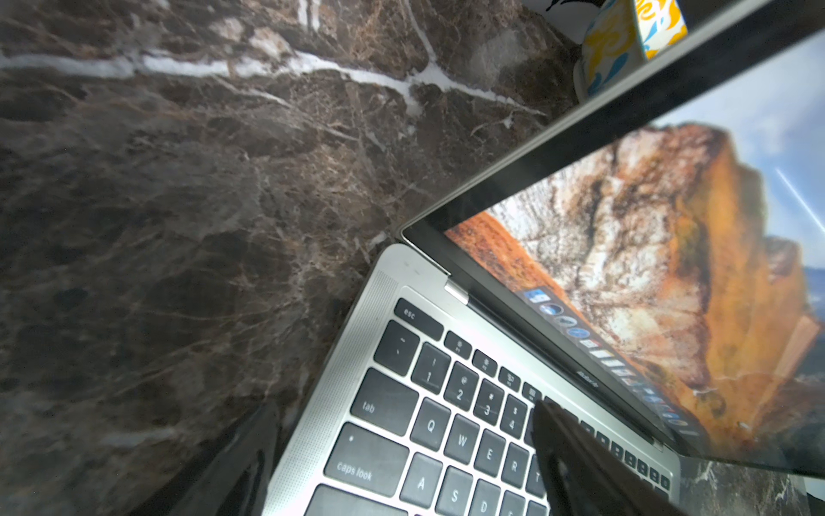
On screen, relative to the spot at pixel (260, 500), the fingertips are higher.
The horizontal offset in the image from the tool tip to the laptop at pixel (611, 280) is 7.8 centimeters to the right.
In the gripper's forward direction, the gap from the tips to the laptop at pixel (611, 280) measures 3.0 centimeters.
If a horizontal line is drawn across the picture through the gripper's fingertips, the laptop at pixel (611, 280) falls above it.
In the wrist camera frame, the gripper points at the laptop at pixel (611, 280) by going up.
